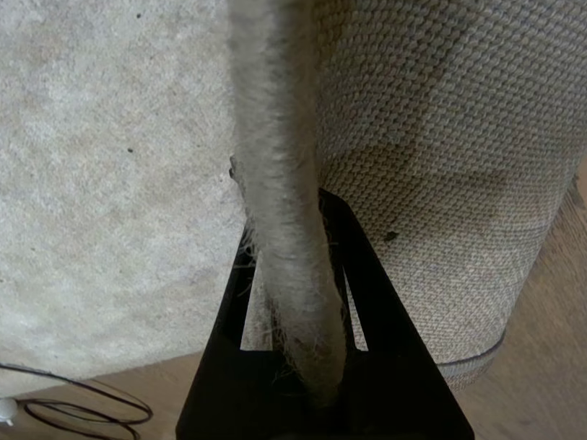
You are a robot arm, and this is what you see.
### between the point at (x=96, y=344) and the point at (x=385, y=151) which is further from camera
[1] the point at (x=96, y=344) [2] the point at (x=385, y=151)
1

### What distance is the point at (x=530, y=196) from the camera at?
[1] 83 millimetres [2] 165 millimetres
2

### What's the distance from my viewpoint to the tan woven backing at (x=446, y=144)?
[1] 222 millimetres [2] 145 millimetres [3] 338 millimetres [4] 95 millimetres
2

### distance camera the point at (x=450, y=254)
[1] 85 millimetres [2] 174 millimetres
2

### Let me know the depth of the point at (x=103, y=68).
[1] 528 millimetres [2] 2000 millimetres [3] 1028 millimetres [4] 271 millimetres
4

